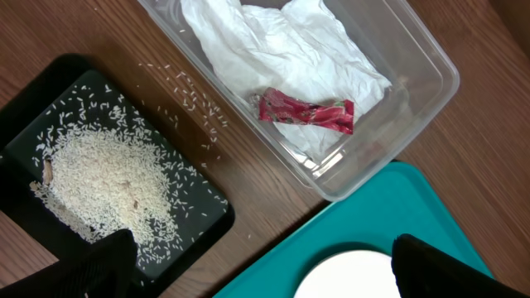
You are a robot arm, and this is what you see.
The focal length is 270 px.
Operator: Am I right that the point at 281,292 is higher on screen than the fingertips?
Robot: no
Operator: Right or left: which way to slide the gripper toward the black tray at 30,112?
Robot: left
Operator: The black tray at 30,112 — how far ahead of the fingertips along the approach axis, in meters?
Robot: ~0.238 m
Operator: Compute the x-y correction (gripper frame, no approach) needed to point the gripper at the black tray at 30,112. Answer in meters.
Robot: left by 0.286 m, down by 0.030 m
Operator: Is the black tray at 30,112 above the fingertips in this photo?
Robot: yes
